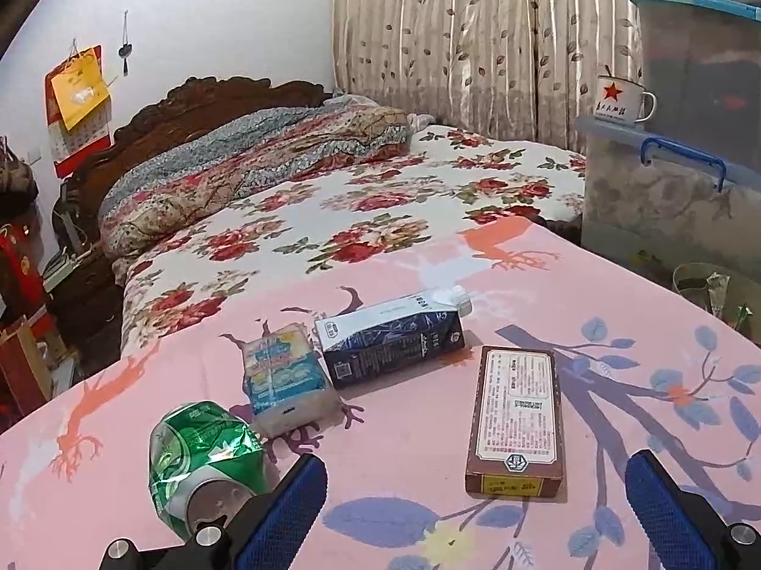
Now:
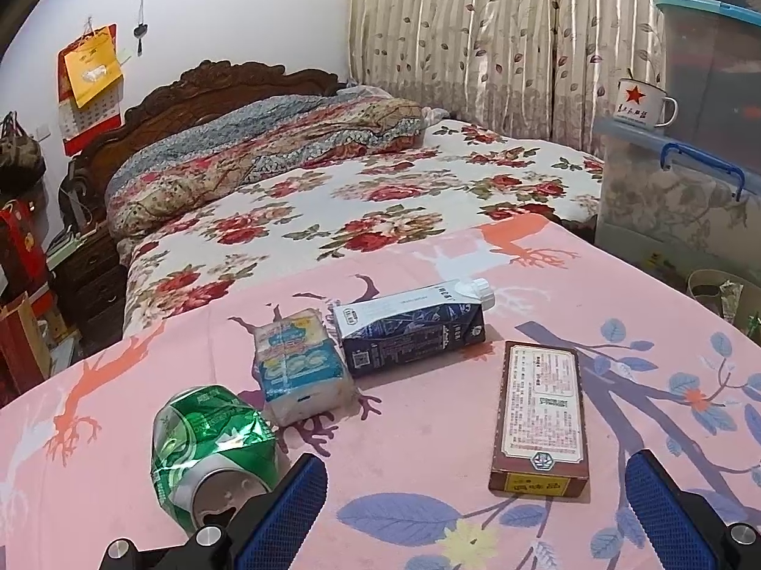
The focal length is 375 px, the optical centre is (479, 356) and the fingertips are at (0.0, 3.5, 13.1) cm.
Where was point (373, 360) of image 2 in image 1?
[354, 371]
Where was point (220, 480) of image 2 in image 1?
[212, 489]
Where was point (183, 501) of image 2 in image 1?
[178, 510]
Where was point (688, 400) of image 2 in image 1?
[670, 396]
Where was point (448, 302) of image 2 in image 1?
[425, 310]
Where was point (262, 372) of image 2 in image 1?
[250, 386]
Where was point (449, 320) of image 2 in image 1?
[426, 329]
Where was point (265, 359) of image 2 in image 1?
[252, 374]
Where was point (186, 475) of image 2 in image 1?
[181, 487]
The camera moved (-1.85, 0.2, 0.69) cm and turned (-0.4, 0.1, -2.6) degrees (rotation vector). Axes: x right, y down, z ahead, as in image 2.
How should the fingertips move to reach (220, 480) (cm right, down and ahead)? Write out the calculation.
Same point in image 1: (212, 489)
Lens distortion: too large to triangulate
Depth by eye ≈ 15.5 cm
Right of the camera ≈ -13.6 cm
Down from the camera ≈ 6.5 cm
From the fingertips = (right, down, depth) − fingertips = (-13.6, 6.5, 15.5) − (0.0, 3.5, 13.1) = (-13.6, 3.0, 2.4) cm
Would the fingertips close on that exact spot? no
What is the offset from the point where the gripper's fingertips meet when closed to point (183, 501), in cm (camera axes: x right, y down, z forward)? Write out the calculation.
Same point in image 1: (178, 510)
Lens distortion: too large to triangulate
Depth by eye ≈ 14.0 cm
Right of the camera ≈ -15.5 cm
Down from the camera ≈ 7.6 cm
From the fingertips = (right, down, depth) − fingertips = (-15.5, 7.6, 14.0) − (0.0, 3.5, 13.1) = (-15.5, 4.1, 0.9) cm
Would the fingertips close on that exact spot? no
